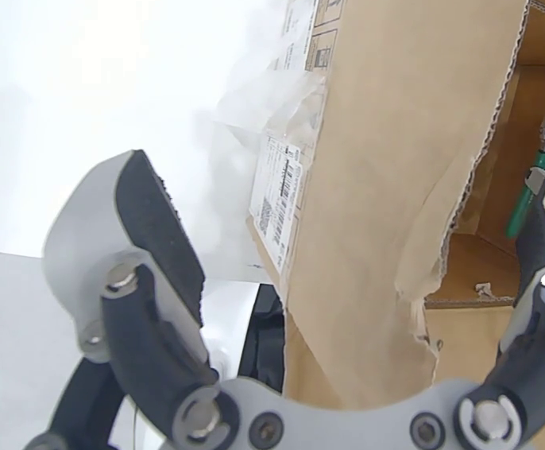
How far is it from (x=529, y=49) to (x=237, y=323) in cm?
41.8

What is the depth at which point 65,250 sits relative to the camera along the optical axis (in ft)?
0.318

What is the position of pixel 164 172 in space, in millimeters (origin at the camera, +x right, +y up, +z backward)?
(-96, 48, -359)

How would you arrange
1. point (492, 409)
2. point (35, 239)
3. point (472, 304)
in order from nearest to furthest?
1. point (492, 409)
2. point (472, 304)
3. point (35, 239)

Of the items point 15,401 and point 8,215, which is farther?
point 15,401

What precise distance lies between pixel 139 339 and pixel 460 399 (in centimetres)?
5.8

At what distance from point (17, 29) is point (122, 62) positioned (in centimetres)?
7.6

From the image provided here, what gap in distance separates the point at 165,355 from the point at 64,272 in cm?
3.5

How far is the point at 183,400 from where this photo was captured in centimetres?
7.2

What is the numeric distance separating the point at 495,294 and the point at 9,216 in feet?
1.347

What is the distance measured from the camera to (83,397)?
0.089 metres

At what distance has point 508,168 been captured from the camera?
41.4 cm

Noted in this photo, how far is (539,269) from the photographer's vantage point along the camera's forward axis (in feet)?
0.274

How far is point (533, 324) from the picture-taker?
0.239 ft

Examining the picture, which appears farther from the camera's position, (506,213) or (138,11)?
(506,213)

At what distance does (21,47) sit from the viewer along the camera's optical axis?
0.306m

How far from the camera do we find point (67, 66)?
1.037 ft

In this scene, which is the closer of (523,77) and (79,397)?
(79,397)

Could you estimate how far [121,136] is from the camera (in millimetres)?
343

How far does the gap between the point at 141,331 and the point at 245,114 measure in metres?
0.313

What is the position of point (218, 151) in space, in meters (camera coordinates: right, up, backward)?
(-0.050, 0.068, -0.363)

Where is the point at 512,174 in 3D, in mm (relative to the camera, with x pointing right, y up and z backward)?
(286, 56, -409)

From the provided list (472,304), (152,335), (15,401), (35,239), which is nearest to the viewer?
(152,335)
